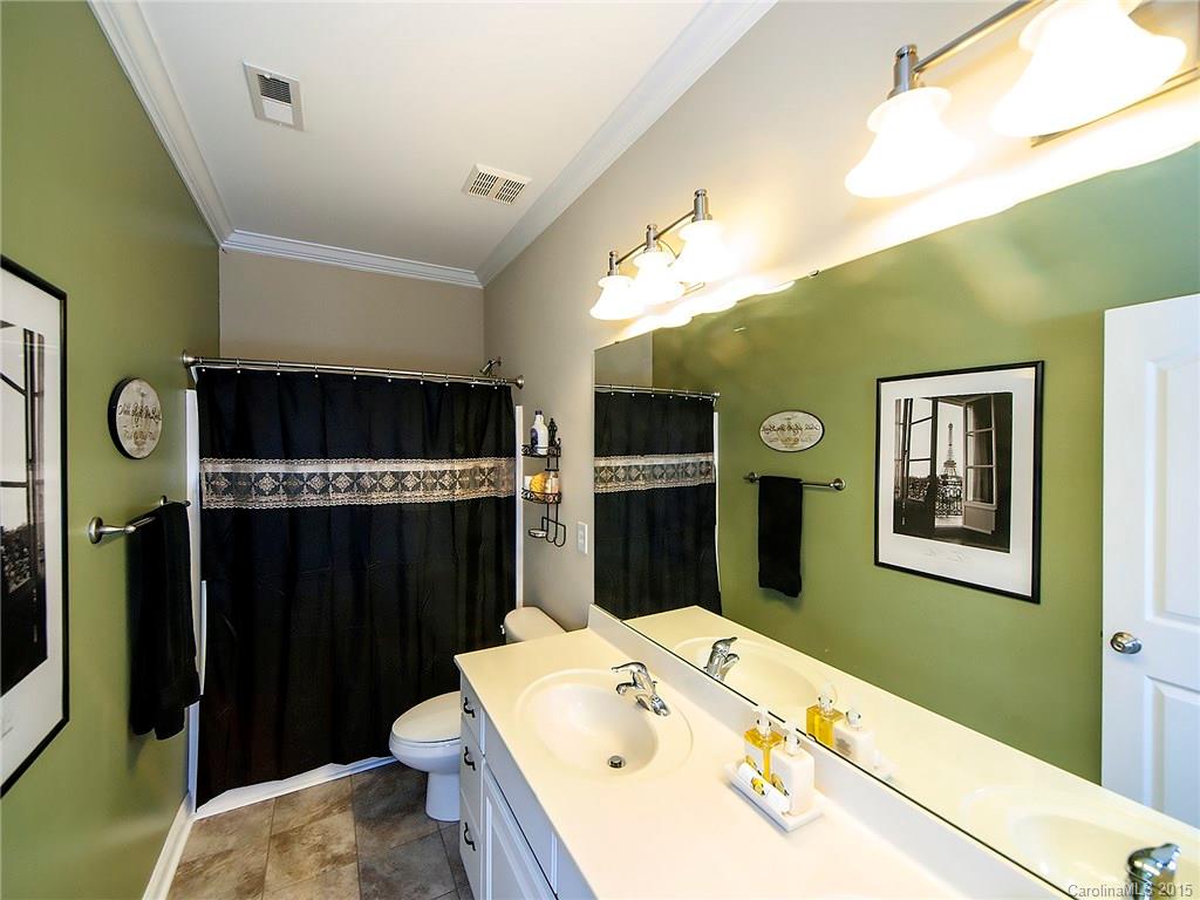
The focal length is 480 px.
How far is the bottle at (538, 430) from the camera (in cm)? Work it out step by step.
Opposite edges: (541, 410), (538, 456)
True size ~ 21.8 cm
Apparent size = sqrt((541 - 538)**2 + (456 - 410)**2) = 46 px
Depth = focal length * true size / apparent size = 480 * 21.8 / 46 = 227.5 cm
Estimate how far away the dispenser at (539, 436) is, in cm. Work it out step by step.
Opposite edges: (541, 410), (538, 456)
True size ~ 21.8 cm
Apparent size = sqrt((541 - 538)**2 + (456 - 410)**2) = 46 px
Depth = focal length * true size / apparent size = 480 * 21.8 / 46 = 227.5 cm
